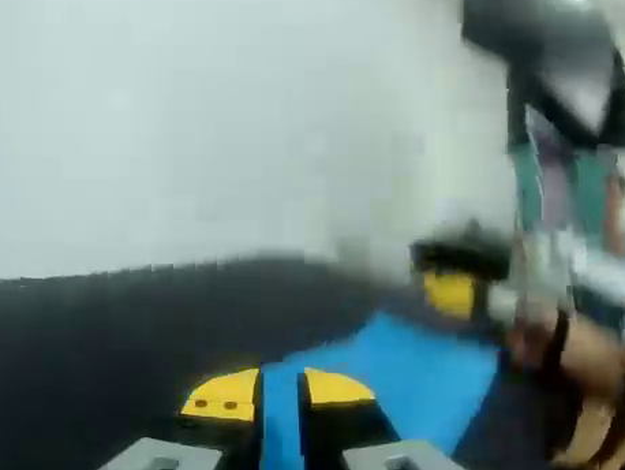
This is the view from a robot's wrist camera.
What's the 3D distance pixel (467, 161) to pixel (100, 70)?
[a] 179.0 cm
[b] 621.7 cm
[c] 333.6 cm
a
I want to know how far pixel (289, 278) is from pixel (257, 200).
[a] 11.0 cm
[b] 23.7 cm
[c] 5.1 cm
b
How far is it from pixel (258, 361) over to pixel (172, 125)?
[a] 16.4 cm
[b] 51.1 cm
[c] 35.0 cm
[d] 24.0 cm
b
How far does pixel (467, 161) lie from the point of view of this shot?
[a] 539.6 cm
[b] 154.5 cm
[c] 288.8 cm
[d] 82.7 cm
b
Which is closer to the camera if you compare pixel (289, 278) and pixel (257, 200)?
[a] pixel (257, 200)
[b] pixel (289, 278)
b
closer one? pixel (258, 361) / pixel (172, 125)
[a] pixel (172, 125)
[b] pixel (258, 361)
b
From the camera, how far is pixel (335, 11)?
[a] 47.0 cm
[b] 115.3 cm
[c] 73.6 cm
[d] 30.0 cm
c
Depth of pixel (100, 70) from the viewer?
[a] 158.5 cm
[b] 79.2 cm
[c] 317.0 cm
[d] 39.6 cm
d
